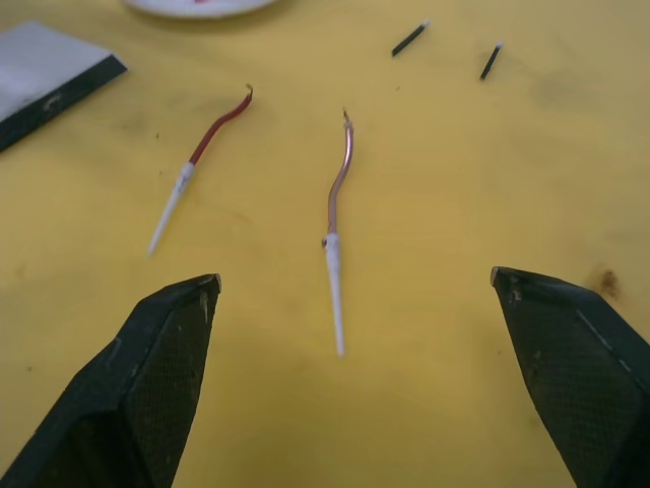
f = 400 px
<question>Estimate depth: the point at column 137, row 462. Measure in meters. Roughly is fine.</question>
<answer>In camera coordinates, the point at column 137, row 462 has a depth of 0.06 meters.</answer>
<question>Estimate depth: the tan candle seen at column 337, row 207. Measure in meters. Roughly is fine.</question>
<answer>In camera coordinates, the tan candle seen at column 337, row 207 has a depth of 0.15 meters.</answer>
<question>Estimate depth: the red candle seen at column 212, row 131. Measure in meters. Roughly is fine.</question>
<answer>In camera coordinates, the red candle seen at column 212, row 131 has a depth of 0.18 meters.</answer>
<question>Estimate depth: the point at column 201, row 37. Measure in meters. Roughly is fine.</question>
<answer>In camera coordinates, the point at column 201, row 37 has a depth of 0.23 meters.</answer>
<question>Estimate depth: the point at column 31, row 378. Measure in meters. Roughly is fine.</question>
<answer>In camera coordinates, the point at column 31, row 378 has a depth of 0.11 meters.</answer>
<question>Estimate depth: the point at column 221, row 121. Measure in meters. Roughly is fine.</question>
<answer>In camera coordinates, the point at column 221, row 121 has a depth of 0.18 meters.</answer>
